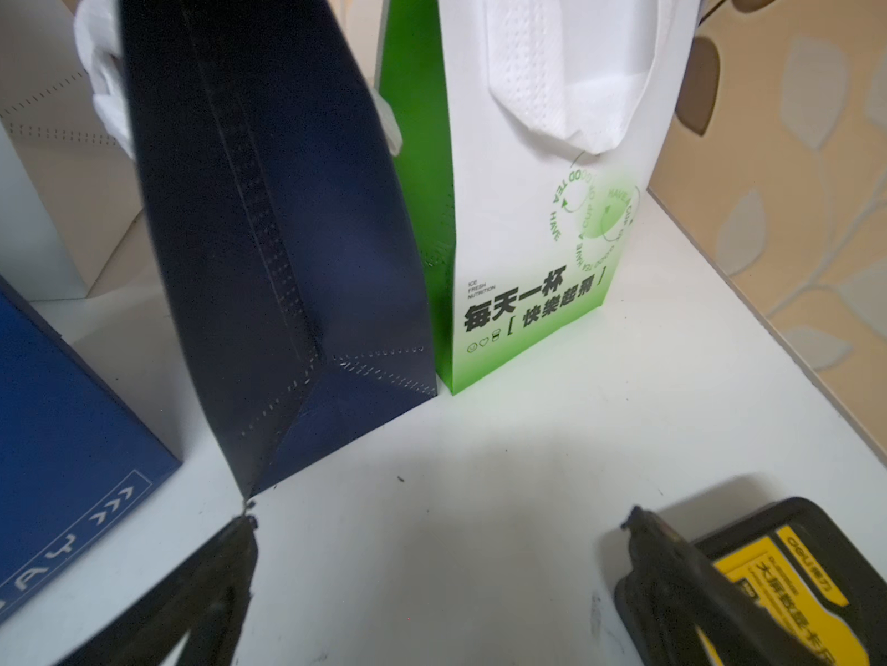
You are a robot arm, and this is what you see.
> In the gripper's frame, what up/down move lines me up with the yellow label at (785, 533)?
down by 45 mm
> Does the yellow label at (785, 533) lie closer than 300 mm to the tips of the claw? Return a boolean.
true
